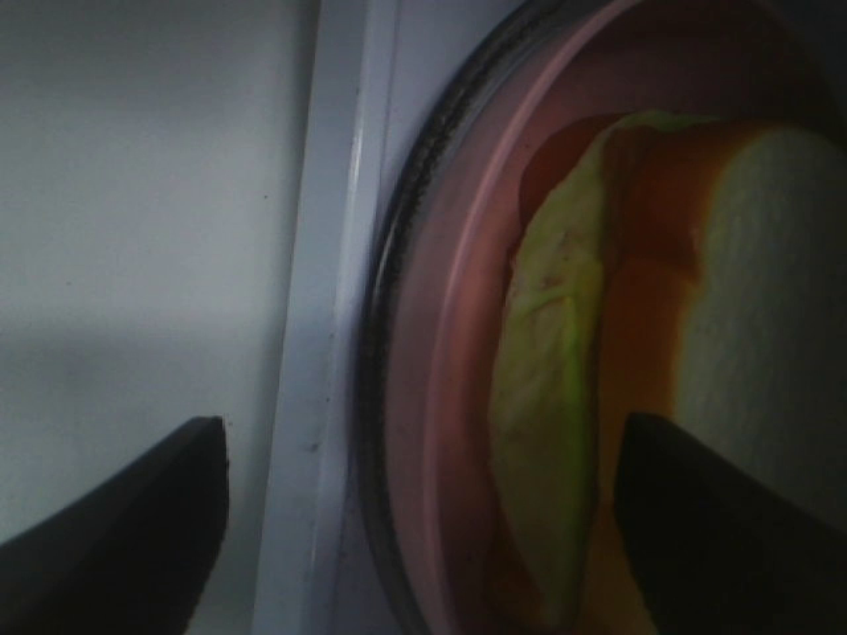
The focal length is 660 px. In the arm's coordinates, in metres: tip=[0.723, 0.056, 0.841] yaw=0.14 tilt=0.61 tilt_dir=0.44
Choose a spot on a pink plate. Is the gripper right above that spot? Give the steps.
Pink plate: at (690, 56)
Spot straight below the gripper: (298, 383)
Error right in the picture ~ 0.115 m
Error up in the picture ~ 0.085 m
Picture right, in the arm's axes = (cos(yaw), sin(yaw)) = (cos(0.14), sin(0.14)) = (0.990, 0.140)
Picture up, in the arm's axes = (-sin(yaw), cos(yaw)) = (-0.140, 0.990)
Move = error right * picture right + error up * picture up = 0.115 * (0.990, 0.140) + 0.085 * (-0.140, 0.990) = (0.102, 0.100) m
New position = tip + move = (0.723, 0.056) + (0.102, 0.100) = (0.825, 0.156) m
Length of the move = sqrt(0.102**2 + 0.100**2) = 0.143 m
Lined up (within 0.02 m)? 0.143 >= 0.02, so no
